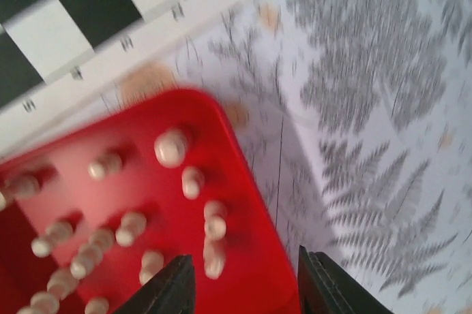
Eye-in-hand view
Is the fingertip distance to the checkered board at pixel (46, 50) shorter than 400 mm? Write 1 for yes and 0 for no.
1
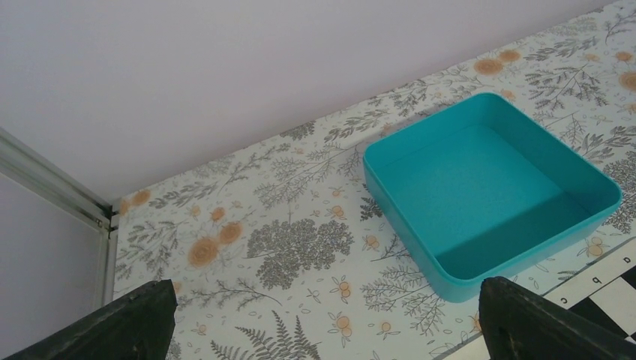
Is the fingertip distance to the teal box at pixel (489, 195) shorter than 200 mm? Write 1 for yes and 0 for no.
0
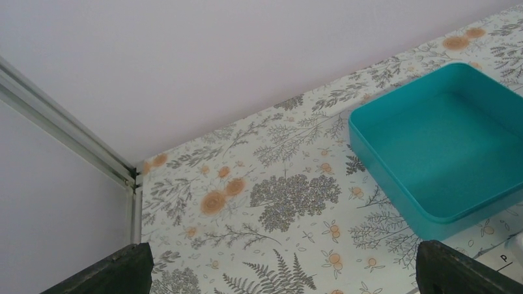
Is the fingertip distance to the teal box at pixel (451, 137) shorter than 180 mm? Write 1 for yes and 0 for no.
0
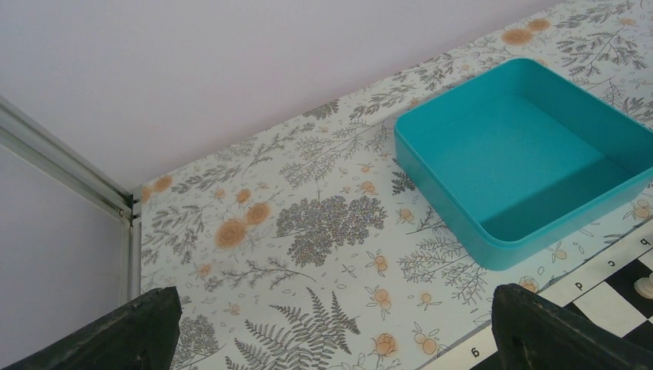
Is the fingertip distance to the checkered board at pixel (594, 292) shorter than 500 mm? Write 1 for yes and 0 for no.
1
